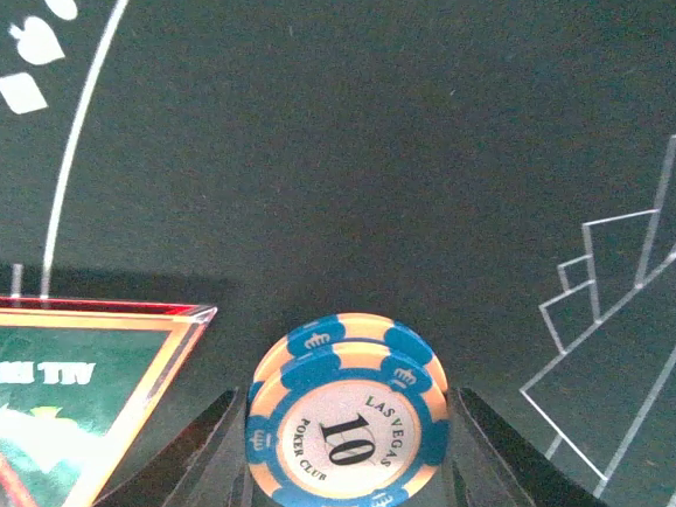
From the red triangle marker at pixel (70, 403) to the spot at (494, 472) it is 86 mm.
Of the red triangle marker at pixel (70, 403) and the spot at (494, 472), the more remote from the camera is the red triangle marker at pixel (70, 403).
The distance between the camera and the spot at (91, 74) comes out to 92 mm.
The estimated depth of the spot at (501, 83) from the camera is 100 mm.
The spot at (115, 84) lies at a distance from the spot at (91, 74) of about 5 mm.
The distance from the camera to the spot at (650, 77) is 102 mm.
The segment joining the spot at (650, 77) and the spot at (501, 83) has a length of 35 mm.
Measured point to point, the spot at (181, 249) and the spot at (40, 120) are 39 mm apart.
